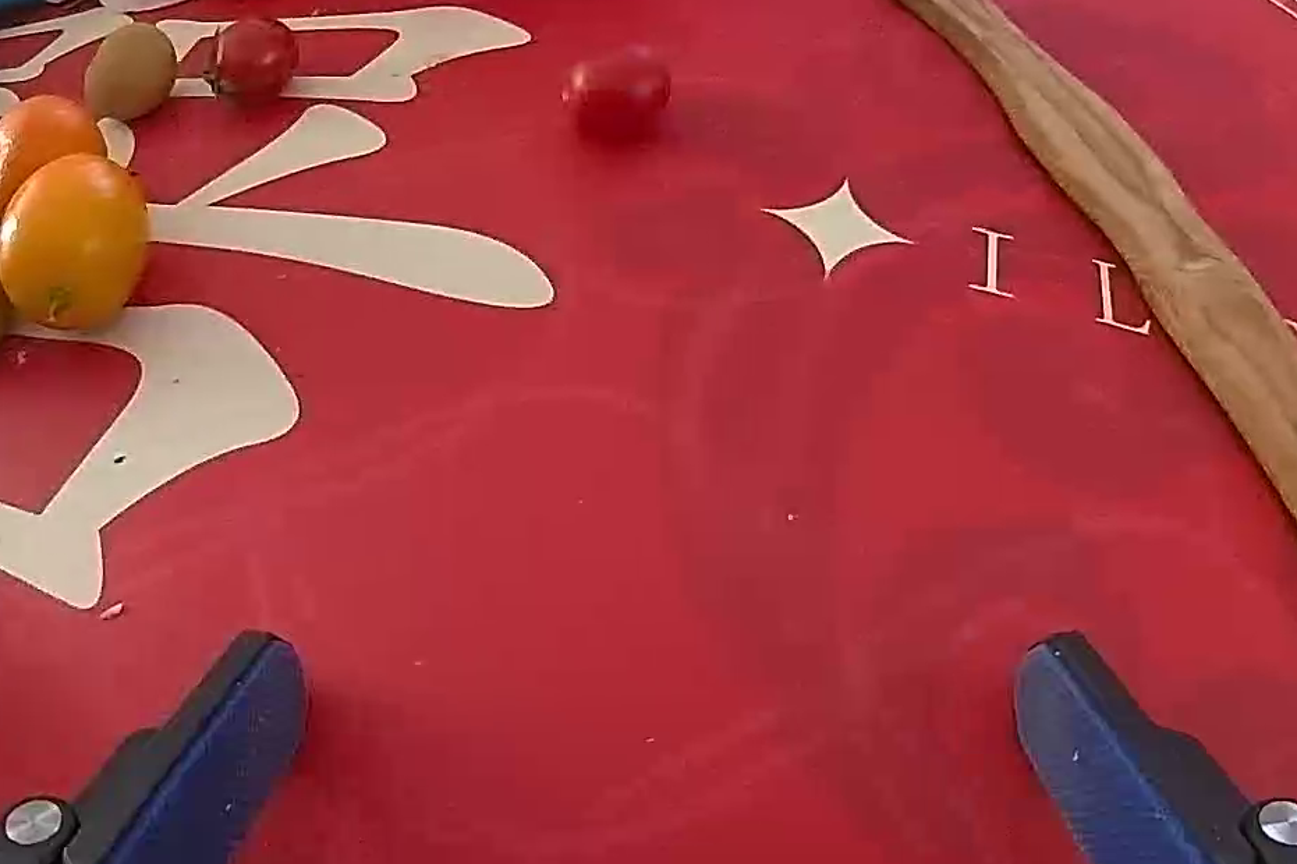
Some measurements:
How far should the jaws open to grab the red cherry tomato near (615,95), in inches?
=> 0.8in.
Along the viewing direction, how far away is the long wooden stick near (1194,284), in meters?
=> 0.147m.
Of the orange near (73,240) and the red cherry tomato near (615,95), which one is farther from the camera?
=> The red cherry tomato.
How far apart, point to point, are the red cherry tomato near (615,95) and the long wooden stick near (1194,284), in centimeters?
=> 12.5cm.
